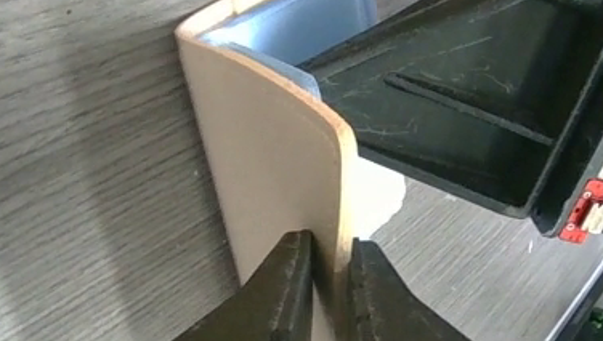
The surface at (440, 127) has a depth from the camera of 19 cm.
The real-world distance between the surface at (165, 266) and the surface at (209, 324) is approximately 11 cm.
The scene depth at the surface at (209, 324) is 9 cm.
The picture puts the surface at (165, 266) at a depth of 20 cm.
The Euclidean distance from the surface at (308, 319) to the surface at (440, 127) measures 9 cm.
Along the camera's viewing axis, the surface at (202, 66) is 17 cm out.
